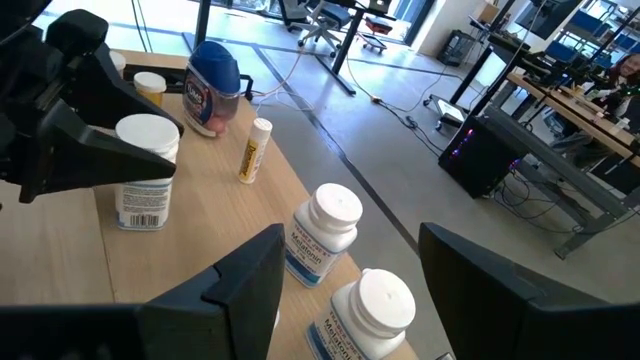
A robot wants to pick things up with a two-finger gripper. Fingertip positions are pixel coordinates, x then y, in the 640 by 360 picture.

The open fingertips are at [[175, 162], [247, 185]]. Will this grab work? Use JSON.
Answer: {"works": false, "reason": "misses"}

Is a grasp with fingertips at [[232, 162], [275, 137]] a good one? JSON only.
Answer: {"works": true}

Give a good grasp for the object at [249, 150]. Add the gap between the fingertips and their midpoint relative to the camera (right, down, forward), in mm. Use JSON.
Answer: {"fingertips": [[234, 142], [275, 155]], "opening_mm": 40, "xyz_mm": [-69, -30, 314]}

